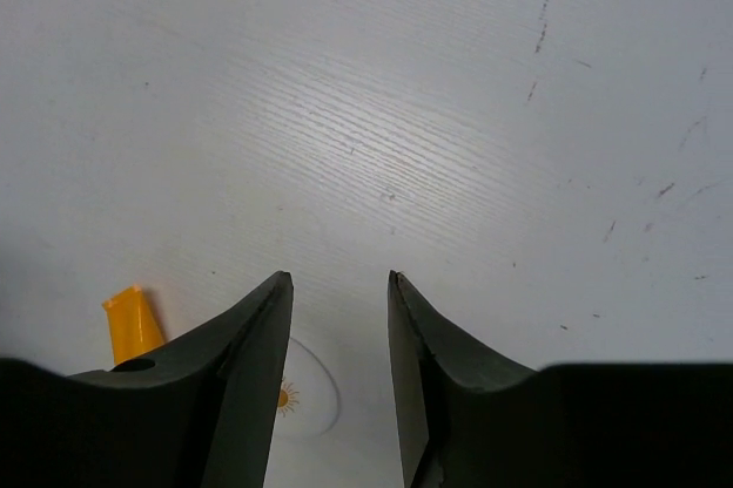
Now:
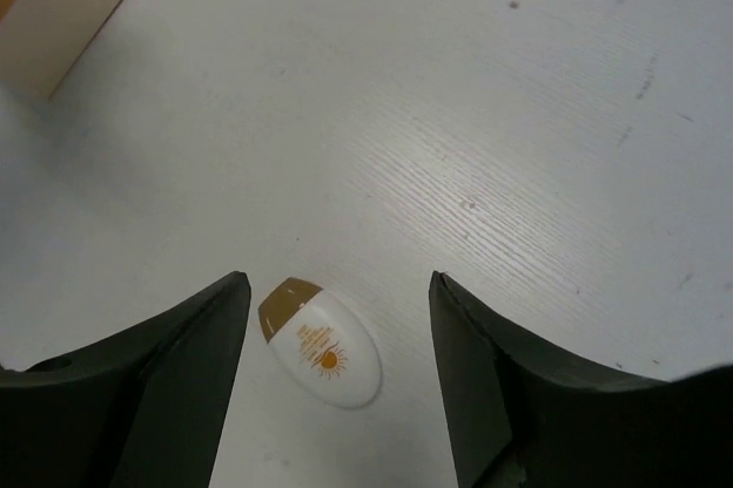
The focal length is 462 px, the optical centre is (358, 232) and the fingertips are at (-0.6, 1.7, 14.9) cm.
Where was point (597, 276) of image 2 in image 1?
[529, 245]
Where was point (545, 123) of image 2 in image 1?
[451, 93]
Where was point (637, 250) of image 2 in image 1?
[563, 211]
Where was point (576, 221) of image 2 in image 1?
[499, 193]
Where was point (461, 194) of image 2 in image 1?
[378, 187]
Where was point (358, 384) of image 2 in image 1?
[316, 412]
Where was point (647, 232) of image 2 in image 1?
[570, 191]
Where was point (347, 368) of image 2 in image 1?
[300, 401]
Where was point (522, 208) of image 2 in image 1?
[443, 190]
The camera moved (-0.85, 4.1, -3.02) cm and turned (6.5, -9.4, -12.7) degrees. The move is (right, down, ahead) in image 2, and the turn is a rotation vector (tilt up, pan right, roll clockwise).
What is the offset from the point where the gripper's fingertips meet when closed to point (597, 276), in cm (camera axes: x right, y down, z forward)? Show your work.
Match in image 1: (529, 245)
Lens distortion: small
Corrected for the turn = (529, 245) rotated by (-6.5, 9.4, 12.7) degrees = (610, 351)
Parallax in y = 351 − 276 = 75 px
Pixels from centre = 351 − 232 = 119 px
Depth = (focal length × move down − pixels from centre × move ahead) / parallax = (462 × 4.1 − 119 × (-3.02)) / 75 = (1894.2 − (-359.38)) / 75 = 2253.58 / 75 = 30.0 cm
Right of the camera ≈ 15.7 cm
Down from the camera ≈ 2.9 cm
From the fingertips = (right, down, depth) − fingertips = (15.7, 2.9, 30.0) − (-0.6, 1.7, 14.9) = (16.3, 1.2, 15.1) cm
If I closed now, would that point be between the fingertips? no
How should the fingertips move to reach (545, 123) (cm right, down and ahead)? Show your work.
Match in image 1: (451, 93)
Lens distortion: small
Corrected for the turn = (451, 93) rotated by (-6.5, 9.4, 12.7) degrees = (553, 175)
Parallax in y = 175 − 123 = 52 px
Pixels from centre = 175 − 232 = -57 px
Depth = (focal length × move down − pixels from centre × move ahead) / parallax = (462 × 4.1 − (-57) × (-3.02)) / 52 = (1894.2 − 172.14) / 52 = 1722.06 / 52 = 33.1 cm
Right of the camera = (x − centre x) × depth / focal length = (545 − 358) × 33.1 / 462 = 13.4 cm
Down from the camera = (y − centre y) × depth / focal length = (123 − 232) × 33.1 / 462 = -7.8 cm
From the fingertips = (right, down, depth) − fingertips = (13.4, -7.8, 33.1) − (-0.6, 1.7, 14.9) = (14.0, -9.5, 18.2) cm
If I closed now, would that point be between the fingertips? no
